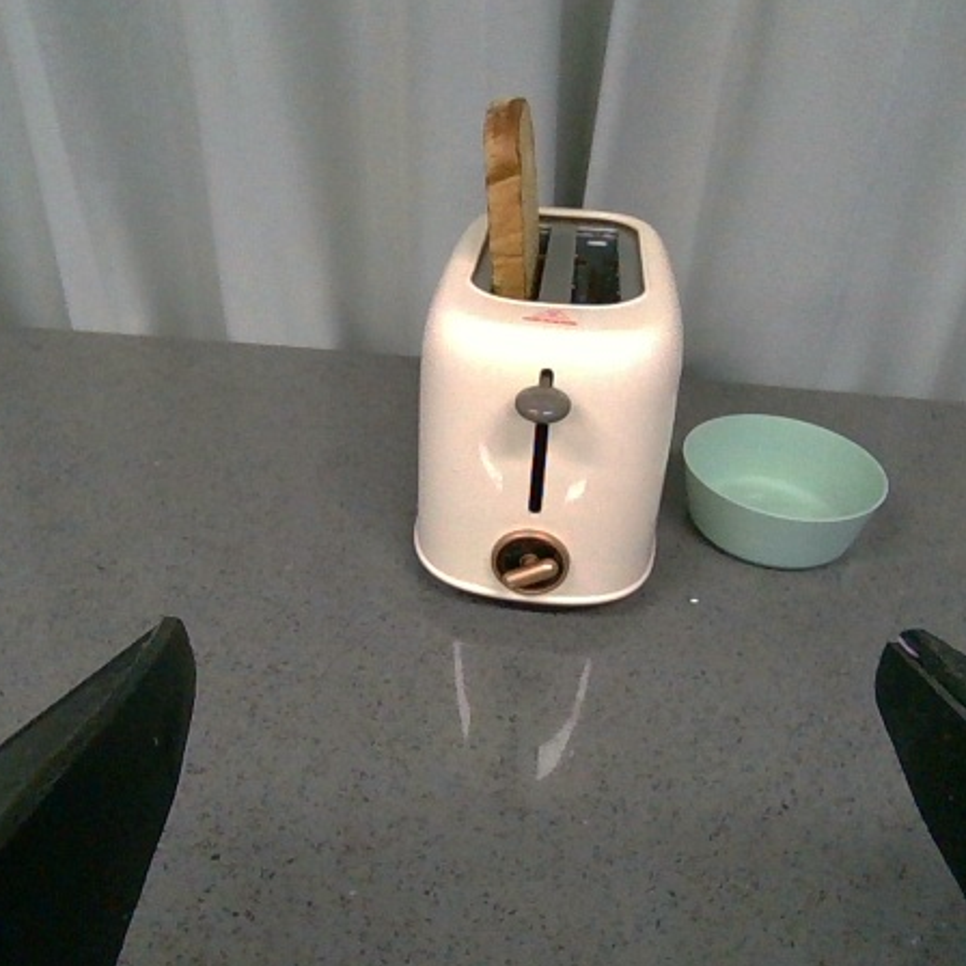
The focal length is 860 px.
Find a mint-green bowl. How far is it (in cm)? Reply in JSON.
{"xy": [785, 492], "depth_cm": 56.6}
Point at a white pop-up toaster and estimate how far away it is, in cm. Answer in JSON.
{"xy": [550, 391], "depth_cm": 36.8}
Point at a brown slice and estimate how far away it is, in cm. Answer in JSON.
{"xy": [507, 132], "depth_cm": 41.5}
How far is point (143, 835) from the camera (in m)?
0.088
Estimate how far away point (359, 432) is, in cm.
63.7
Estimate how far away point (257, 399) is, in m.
0.681
